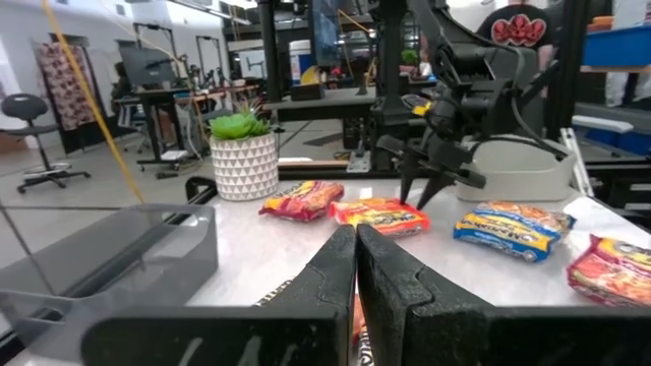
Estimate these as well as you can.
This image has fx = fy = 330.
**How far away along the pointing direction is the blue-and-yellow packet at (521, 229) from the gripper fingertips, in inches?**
Around 11.2 inches to go.

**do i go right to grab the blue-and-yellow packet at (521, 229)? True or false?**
true

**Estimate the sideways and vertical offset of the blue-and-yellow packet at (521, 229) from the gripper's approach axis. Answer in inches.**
It's 9.4 inches right and 5.6 inches down.

